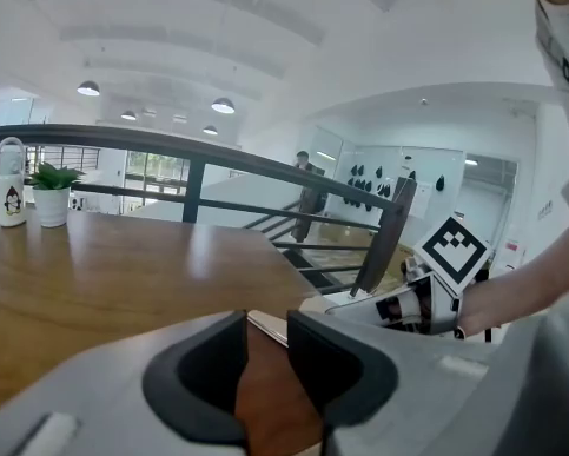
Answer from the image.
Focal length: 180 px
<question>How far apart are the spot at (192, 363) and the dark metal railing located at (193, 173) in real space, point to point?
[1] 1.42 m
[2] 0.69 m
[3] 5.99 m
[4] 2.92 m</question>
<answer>2</answer>
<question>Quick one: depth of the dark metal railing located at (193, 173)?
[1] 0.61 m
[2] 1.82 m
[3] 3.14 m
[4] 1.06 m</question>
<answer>1</answer>
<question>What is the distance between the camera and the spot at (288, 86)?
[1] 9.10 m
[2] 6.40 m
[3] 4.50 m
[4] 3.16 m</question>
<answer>4</answer>
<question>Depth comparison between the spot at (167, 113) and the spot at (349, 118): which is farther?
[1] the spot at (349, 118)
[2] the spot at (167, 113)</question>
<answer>2</answer>
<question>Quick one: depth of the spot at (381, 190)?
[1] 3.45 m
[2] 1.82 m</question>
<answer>1</answer>
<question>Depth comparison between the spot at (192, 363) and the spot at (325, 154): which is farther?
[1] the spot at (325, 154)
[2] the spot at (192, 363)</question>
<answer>1</answer>
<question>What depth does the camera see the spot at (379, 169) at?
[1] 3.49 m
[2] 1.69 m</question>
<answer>1</answer>
